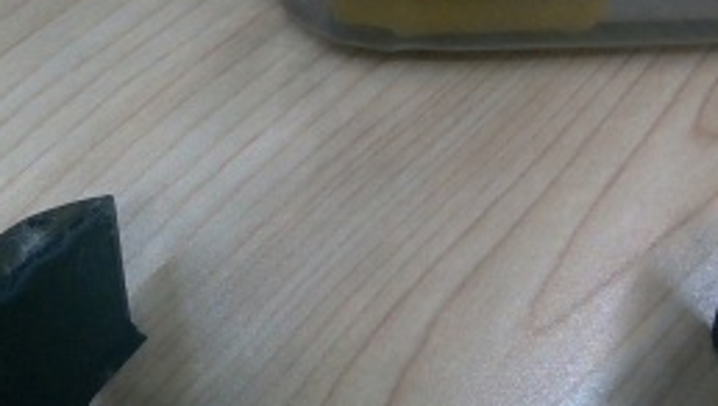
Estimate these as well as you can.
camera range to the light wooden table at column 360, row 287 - 10.1cm
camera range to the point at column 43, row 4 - 12.5cm
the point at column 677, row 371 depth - 9.5cm
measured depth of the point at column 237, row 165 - 11.0cm
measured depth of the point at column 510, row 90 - 11.7cm
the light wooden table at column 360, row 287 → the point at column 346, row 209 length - 1.4cm
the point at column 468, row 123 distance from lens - 11.4cm
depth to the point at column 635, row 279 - 10.1cm
